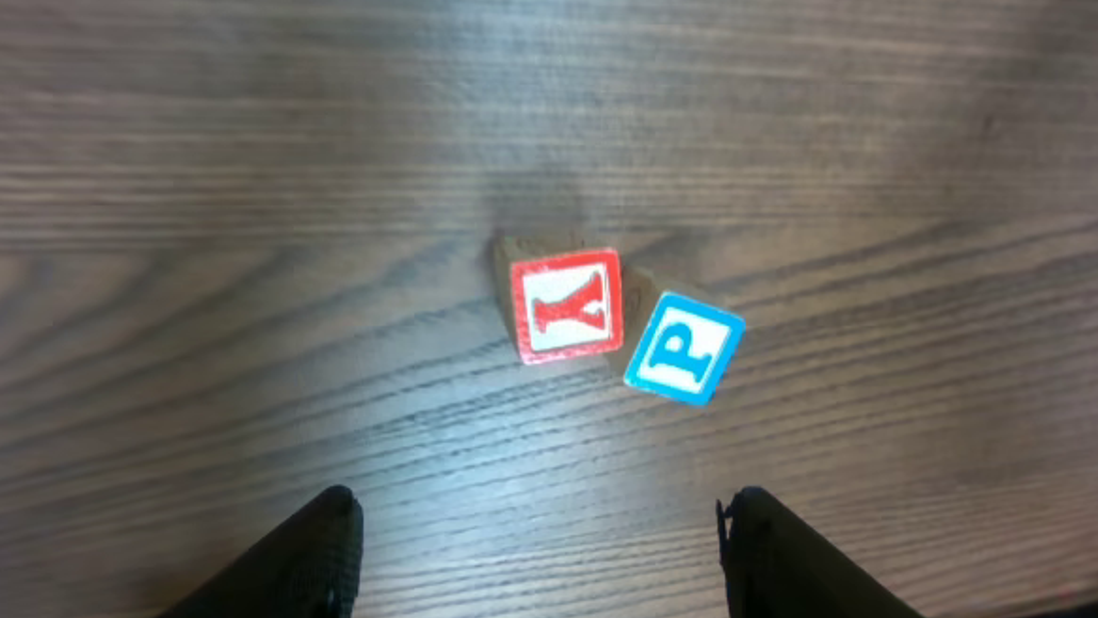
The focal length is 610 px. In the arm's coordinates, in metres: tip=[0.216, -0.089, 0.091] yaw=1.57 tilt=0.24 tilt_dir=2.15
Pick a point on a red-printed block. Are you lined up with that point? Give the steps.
Red-printed block: pixel (565, 287)
Spot straight below the gripper: (466, 307)
Gap right in the picture ≈ 0.024 m
Gap up in the picture ≈ 0.014 m
Picture right, in the arm's axes = (cos(yaw), sin(yaw)) = (cos(1.57), sin(1.57)) = (0.001, 1.000)
Picture up, in the arm's axes = (-sin(yaw), cos(yaw)) = (-1.000, 0.001)
Move = gap right · picture right + gap up · picture up = 0.024 · (0.001, 1.000) + 0.014 · (-1.000, 0.001) = (-0.014, 0.024) m
Goal = tip + move = (0.216, -0.089) + (-0.014, 0.024) = (0.202, -0.065) m
Length of the move = √((-0.014)² + 0.024²) = 0.028 m
Lined up (within 0.02 m)? 0.028 ≥ 0.02, so no
